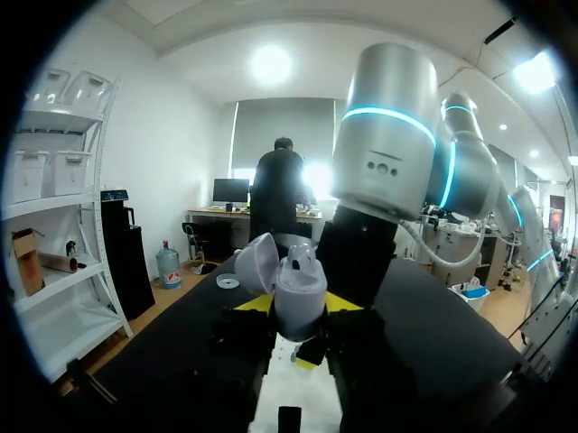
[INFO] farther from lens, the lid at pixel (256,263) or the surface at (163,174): the surface at (163,174)
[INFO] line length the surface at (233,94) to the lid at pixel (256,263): 308 centimetres
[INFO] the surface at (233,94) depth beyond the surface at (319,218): 31 centimetres
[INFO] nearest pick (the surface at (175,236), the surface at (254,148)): the surface at (175,236)
